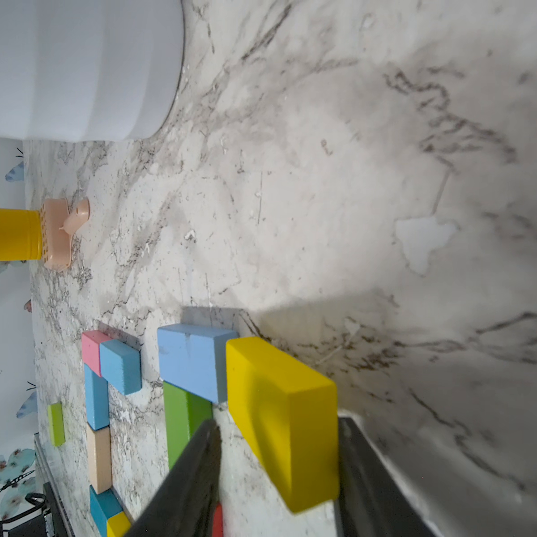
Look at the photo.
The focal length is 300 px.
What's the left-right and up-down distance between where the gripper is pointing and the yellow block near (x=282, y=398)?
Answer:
0.3 cm to the right, 2.2 cm up
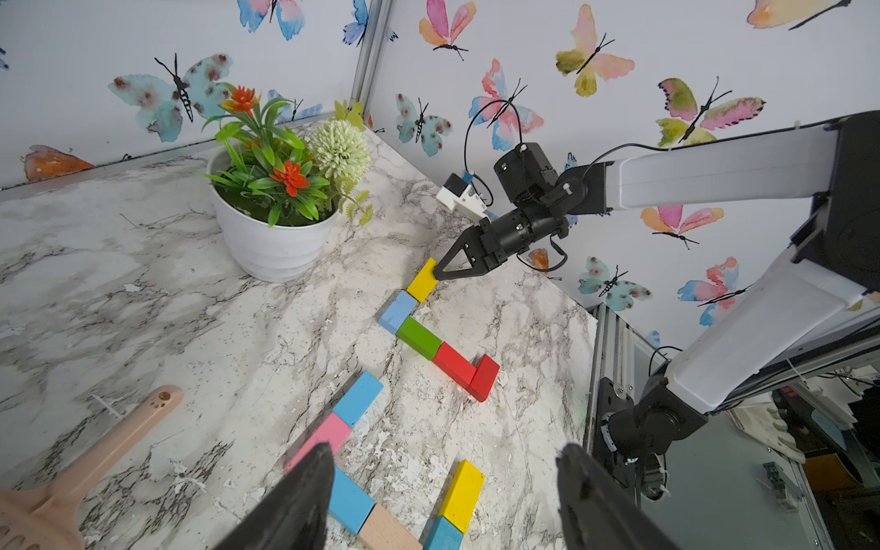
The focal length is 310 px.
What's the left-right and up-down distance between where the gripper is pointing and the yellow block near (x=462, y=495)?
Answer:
2.0 cm to the right, 26.3 cm down
